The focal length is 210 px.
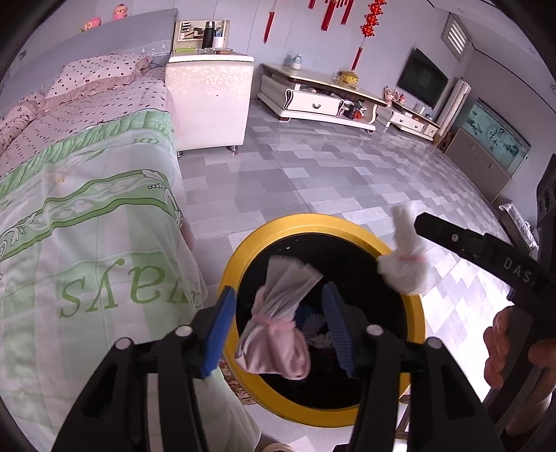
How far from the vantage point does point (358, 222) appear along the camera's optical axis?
1.082 meters

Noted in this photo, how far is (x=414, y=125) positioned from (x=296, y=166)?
318.7 centimetres

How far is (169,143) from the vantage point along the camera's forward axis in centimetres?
47.2

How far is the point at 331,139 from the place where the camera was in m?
1.706

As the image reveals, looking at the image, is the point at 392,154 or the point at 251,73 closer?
the point at 251,73

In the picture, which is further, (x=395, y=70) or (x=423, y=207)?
(x=395, y=70)

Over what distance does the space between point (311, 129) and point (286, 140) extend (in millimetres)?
436

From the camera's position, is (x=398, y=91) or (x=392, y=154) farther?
(x=398, y=91)

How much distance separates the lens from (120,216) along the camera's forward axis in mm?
245

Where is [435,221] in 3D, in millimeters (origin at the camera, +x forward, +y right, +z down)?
(128, 118, -11)

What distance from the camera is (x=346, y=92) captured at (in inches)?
64.10

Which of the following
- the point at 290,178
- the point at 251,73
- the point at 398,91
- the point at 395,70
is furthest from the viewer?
the point at 398,91

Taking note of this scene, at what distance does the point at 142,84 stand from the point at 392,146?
253.9 centimetres

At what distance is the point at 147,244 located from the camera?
242mm

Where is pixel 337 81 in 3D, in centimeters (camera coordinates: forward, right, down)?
(176.3, 63.5, -164.8)

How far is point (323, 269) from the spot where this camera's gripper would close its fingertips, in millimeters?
225

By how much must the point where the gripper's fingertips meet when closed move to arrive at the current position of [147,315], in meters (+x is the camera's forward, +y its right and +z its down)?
(0.059, -0.142, 0.051)

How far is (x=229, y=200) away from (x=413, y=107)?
4.021 m

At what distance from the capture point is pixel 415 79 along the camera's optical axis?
229.2 centimetres

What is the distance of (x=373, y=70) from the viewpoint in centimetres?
208.0

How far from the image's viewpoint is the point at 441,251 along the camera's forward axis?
115.2 centimetres

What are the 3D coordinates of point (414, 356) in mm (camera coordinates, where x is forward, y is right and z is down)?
(62, 54, 48)

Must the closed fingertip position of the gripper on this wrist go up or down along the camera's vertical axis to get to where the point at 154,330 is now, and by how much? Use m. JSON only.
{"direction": "down", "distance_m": 0.064}

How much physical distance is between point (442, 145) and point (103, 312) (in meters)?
5.320

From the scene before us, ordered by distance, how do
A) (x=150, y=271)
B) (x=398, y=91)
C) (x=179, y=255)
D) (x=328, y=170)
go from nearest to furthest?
(x=150, y=271) < (x=179, y=255) < (x=328, y=170) < (x=398, y=91)

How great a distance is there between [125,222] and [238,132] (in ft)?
3.516

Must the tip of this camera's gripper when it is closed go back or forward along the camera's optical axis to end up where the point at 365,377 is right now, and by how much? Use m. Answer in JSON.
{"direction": "back", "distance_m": 0.068}
